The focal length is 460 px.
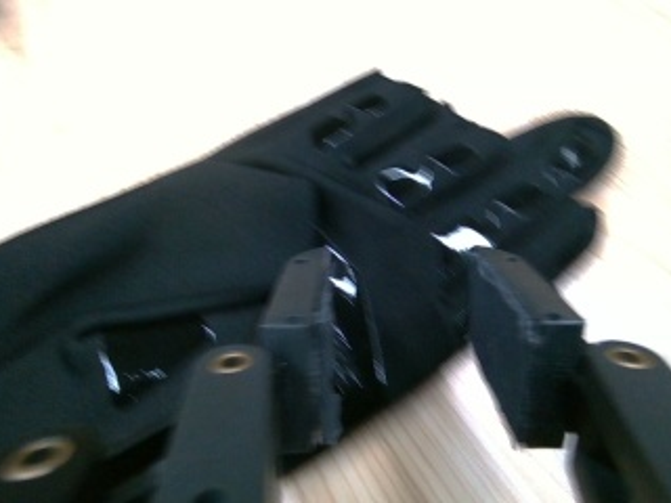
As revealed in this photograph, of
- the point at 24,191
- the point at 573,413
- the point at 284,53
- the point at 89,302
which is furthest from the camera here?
the point at 284,53

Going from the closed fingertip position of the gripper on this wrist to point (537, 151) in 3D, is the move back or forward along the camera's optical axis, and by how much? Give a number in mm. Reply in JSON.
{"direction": "forward", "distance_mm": 35}

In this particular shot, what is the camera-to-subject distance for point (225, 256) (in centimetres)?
11.0

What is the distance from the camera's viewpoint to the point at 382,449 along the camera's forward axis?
0.388 feet

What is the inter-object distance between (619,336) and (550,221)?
0.129 ft

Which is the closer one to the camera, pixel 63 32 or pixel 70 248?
pixel 70 248

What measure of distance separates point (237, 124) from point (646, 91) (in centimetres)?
15.8

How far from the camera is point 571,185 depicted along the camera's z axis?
0.142 meters

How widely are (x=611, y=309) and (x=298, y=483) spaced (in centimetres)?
10.2

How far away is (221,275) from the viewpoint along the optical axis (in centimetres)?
10.7

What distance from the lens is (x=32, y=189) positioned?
0.157m

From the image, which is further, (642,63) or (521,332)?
(642,63)

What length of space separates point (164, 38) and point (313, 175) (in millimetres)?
103

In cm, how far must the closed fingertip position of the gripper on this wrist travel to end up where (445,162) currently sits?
5.0

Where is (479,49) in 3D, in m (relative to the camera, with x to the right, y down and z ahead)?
(0.059, -0.083, 0.183)

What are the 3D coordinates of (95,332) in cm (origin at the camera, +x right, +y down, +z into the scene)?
(-5.2, 1.8, 10.2)

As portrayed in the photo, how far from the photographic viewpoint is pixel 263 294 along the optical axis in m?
0.106

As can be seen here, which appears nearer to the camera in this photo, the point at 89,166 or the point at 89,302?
the point at 89,302

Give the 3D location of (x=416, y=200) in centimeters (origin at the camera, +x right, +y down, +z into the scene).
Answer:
(2.4, -1.5, 13.6)

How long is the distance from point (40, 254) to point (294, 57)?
0.117 metres

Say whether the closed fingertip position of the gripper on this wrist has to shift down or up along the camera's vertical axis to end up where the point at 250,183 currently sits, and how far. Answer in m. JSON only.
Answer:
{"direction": "up", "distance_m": 0.027}

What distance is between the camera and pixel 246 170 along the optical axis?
142 millimetres

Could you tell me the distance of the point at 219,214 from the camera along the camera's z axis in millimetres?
132

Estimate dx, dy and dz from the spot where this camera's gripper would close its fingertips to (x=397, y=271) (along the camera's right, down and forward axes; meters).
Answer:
(0.002, -0.001, 0.015)

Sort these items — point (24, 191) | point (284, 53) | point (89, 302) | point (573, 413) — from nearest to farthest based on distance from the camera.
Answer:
point (573, 413)
point (89, 302)
point (24, 191)
point (284, 53)

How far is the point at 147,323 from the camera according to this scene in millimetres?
103

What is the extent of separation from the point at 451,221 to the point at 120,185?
0.110 m
